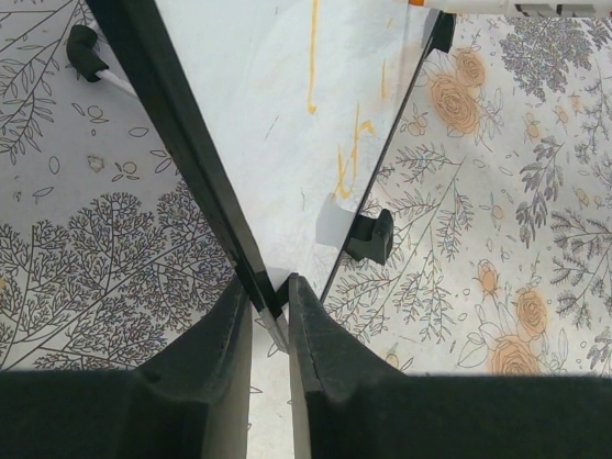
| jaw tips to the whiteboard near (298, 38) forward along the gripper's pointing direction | 6 mm |
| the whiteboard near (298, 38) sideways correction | right by 6 mm |
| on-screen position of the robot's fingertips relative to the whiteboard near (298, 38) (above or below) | below |
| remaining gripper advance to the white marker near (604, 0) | 75 mm |
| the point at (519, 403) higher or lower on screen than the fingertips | lower |
